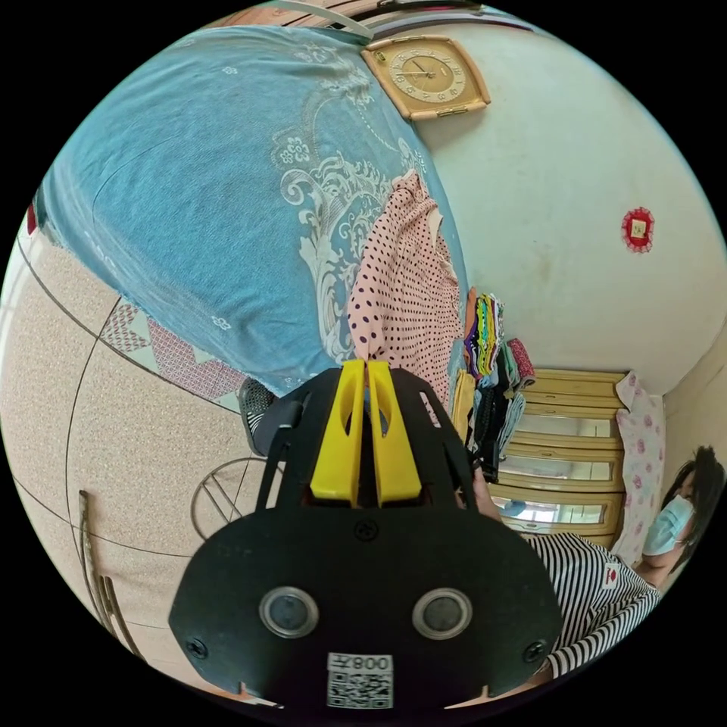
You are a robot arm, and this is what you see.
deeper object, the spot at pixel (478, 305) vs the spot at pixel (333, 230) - the spot at pixel (478, 305)
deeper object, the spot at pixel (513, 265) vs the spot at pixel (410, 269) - the spot at pixel (513, 265)
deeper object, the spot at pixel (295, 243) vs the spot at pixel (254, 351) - the spot at pixel (254, 351)
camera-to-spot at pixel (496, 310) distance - 1197 mm
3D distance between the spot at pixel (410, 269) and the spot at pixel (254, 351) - 432 mm
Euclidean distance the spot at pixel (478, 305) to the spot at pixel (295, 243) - 1396 mm
